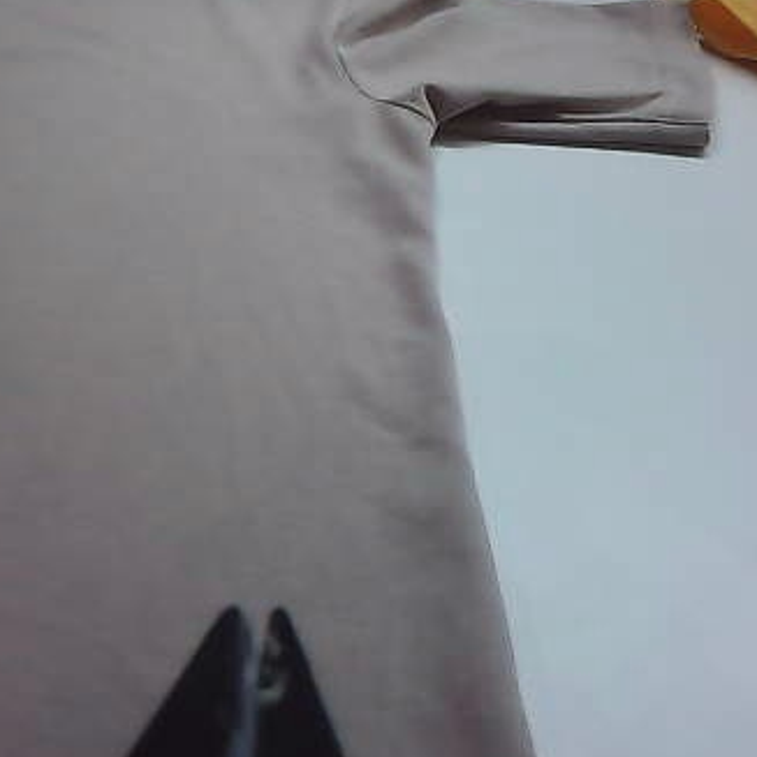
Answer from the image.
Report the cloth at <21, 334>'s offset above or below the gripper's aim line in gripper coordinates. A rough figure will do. down by 13 cm
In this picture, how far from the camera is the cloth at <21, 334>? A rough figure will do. roughly 34 cm
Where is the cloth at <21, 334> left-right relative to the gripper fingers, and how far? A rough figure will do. left by 10 cm
